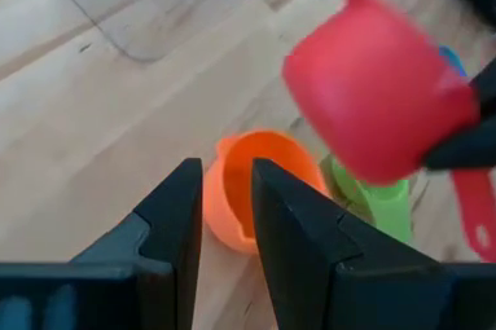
Horizontally in the camera view, the space between the handle at 479,237 and the orange cup at 255,145 lies on which side of the orange cup at 255,145, left or right?
Answer: right
A guess about which side of the handle at 479,237 the orange cup at 255,145 is on turned out correct. Which side was guessed, right or left?
Answer: left
If this photo were flipped upside down, would the handle at 479,237 appear below the orange cup at 255,145?
Answer: no
